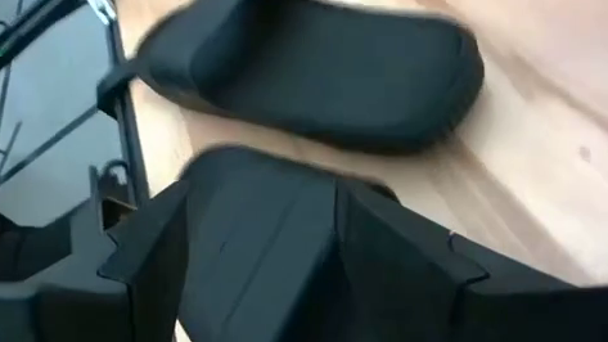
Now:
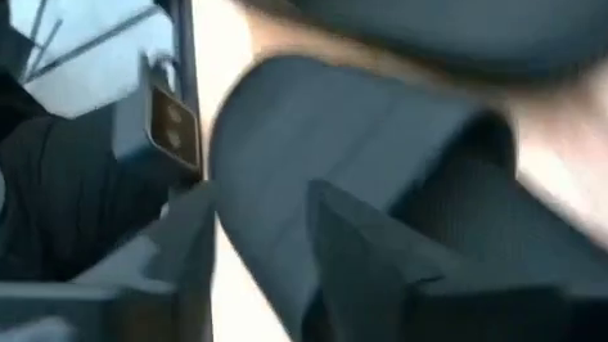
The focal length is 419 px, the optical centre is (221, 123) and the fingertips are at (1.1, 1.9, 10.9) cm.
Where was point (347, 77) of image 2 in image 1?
[271, 161]
